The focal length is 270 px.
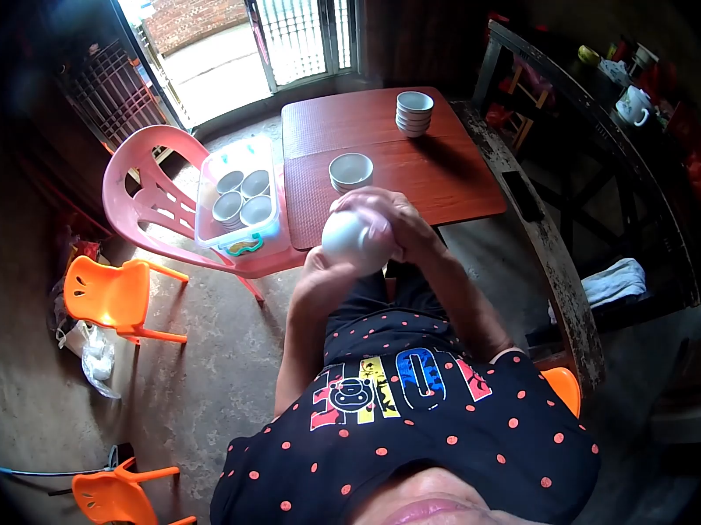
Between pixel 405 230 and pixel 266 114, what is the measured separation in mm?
1653

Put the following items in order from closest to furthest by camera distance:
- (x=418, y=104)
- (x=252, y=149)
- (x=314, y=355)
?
(x=314, y=355) < (x=418, y=104) < (x=252, y=149)

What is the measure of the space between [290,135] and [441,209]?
51.2cm

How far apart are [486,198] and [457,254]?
58.2 centimetres

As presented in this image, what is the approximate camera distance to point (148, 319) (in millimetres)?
1143

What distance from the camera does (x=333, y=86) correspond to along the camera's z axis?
1500 millimetres

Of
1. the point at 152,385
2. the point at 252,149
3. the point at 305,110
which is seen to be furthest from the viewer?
the point at 152,385

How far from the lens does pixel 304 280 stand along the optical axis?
0.343 m

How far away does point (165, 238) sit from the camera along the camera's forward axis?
1316mm

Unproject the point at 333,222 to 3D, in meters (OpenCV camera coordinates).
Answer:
(-0.022, -0.051, 0.340)

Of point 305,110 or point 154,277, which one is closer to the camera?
point 305,110

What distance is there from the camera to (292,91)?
1488mm

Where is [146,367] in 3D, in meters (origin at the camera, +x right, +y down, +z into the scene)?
(-1.066, 0.552, 1.029)

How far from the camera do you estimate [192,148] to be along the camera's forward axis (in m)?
0.669

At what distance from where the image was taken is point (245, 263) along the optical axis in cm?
76.5

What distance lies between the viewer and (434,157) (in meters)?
0.690

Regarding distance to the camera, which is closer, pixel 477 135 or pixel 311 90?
pixel 477 135

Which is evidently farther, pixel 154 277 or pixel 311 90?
pixel 311 90

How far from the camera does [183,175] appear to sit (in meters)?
1.467

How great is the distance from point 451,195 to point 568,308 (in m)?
0.468

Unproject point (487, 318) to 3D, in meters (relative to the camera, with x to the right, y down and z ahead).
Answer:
(0.188, 0.078, 0.333)

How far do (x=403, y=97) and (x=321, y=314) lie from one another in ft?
1.987

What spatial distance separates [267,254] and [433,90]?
0.822 metres
